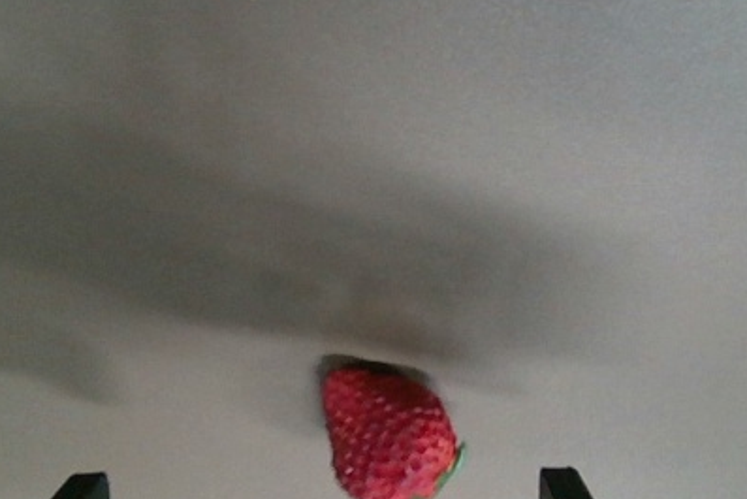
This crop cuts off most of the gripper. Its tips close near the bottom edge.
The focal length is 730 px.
Is the red strawberry right of the gripper or left of it?
=> right
